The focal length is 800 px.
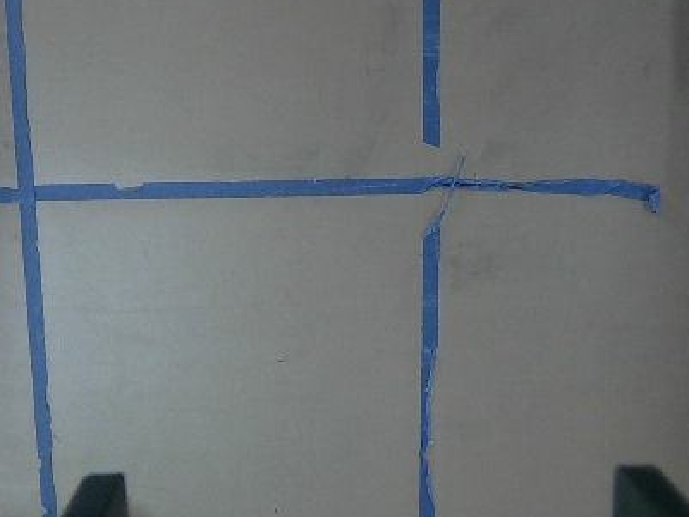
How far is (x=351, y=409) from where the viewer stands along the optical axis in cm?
51.5

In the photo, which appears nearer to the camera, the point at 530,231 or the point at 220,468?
the point at 530,231

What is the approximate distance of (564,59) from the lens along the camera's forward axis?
0.464 metres

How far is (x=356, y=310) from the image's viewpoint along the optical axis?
0.499 m

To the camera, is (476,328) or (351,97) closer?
(351,97)

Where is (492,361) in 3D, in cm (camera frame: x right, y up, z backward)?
(9.2, -6.4, -50.9)

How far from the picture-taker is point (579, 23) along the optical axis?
0.459 m

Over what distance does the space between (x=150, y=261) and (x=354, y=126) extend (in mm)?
150

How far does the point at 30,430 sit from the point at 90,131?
199mm

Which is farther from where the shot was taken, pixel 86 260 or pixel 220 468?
pixel 220 468

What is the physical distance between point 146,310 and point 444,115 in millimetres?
218

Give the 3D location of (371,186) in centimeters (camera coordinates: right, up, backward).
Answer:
(1.6, 4.4, -48.0)

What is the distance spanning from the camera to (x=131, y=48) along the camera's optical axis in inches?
17.94

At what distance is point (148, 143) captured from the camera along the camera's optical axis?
0.470 metres

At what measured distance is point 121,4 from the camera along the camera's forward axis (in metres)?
0.449

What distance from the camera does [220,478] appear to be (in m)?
0.525

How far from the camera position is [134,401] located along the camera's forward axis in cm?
51.0

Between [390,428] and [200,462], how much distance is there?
0.125 meters

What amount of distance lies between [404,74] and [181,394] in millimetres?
243

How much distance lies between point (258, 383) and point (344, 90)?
0.192 metres

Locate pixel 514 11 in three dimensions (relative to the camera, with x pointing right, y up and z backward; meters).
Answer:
(0.098, 0.143, -0.456)
